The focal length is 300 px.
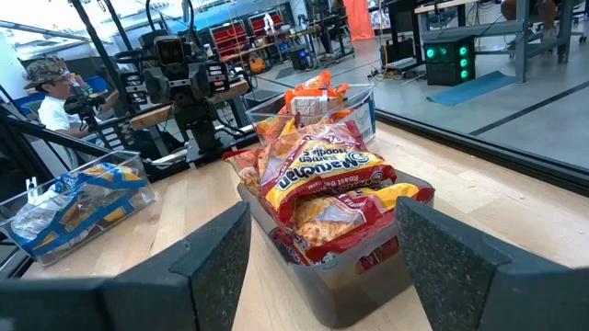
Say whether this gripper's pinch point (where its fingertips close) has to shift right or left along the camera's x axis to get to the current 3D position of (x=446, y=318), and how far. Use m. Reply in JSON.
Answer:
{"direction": "right", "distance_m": 0.029}

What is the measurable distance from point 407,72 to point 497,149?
4201 millimetres

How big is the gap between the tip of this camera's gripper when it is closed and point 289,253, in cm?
17.6

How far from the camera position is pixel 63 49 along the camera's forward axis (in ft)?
13.178

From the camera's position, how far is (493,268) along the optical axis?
2.39 inches

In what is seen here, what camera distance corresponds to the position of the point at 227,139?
763mm

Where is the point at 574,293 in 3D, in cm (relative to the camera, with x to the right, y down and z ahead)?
(4.3, 2.0, 4.5)

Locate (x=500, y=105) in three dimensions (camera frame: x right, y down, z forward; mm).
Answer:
(1733, -495, 2491)

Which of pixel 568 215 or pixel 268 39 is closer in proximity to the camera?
pixel 568 215

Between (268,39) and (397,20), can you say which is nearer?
(397,20)

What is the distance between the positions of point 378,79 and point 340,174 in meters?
4.504

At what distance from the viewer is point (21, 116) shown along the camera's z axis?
0.632m

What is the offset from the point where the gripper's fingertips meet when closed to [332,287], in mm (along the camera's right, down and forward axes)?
(19, 75, 117)

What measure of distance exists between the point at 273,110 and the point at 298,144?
376 mm

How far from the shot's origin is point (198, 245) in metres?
0.070

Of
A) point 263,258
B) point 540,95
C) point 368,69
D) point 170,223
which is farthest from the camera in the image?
point 368,69

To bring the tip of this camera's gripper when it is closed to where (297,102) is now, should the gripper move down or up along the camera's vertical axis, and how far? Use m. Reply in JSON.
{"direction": "up", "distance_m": 0.123}

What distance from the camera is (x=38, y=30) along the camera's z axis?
386.7 centimetres

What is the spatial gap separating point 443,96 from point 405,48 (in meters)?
1.594

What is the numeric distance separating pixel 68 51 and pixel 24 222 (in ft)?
15.488

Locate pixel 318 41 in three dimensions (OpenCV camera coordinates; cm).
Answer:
(45.2, -223.3, 544.4)

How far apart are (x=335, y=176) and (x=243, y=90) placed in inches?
69.20

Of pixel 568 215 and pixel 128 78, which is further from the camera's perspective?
pixel 128 78

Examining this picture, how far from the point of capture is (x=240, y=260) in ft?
0.298

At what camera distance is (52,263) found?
499 mm

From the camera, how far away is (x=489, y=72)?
3.278 meters

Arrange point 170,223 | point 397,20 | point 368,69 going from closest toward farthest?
point 170,223 < point 397,20 < point 368,69
